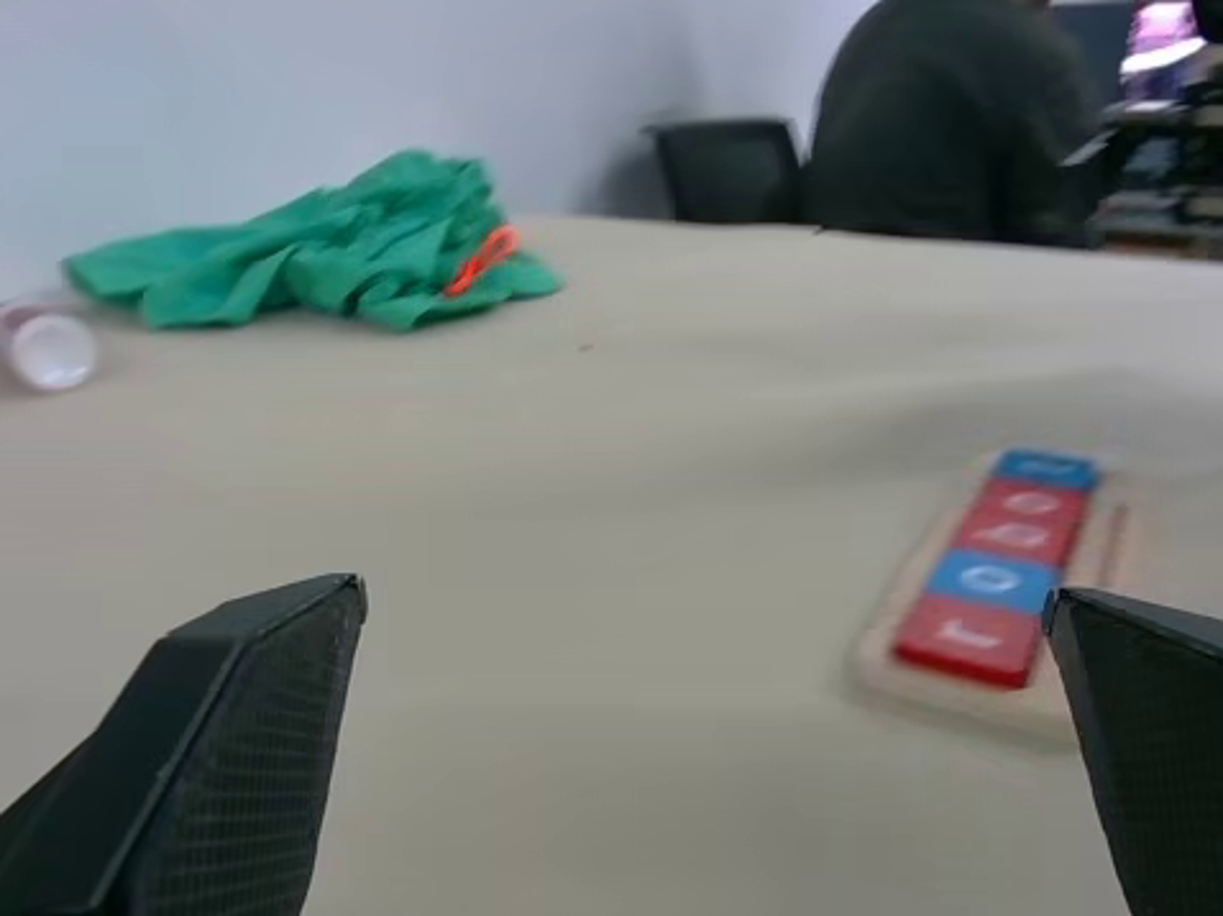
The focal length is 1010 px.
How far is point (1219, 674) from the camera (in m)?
0.07
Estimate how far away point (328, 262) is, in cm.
56.4
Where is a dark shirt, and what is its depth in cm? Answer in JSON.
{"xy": [955, 111], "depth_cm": 98.1}
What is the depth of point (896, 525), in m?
0.34
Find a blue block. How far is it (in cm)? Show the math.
Pixel: (1024, 464)
Endpoints: (1000, 461), (1098, 477)
Size in the image = sqrt((1098 - 1000)^2 + (477 - 461)^2) = 99 px
Real size: about 3.3 cm
Distance from the camera = focal length * real size / size in the image = 1010 * 3.3 / 99 = 33.7 cm
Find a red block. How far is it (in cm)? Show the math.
Pixel: (960, 638)
Endpoints: (904, 624), (1035, 656)
Size in the image = sqrt((1035 - 904)^2 + (656 - 624)^2) = 135 px
Real size: about 3.2 cm
Distance from the camera = focal length * real size / size in the image = 1010 * 3.2 / 135 = 23.9 cm
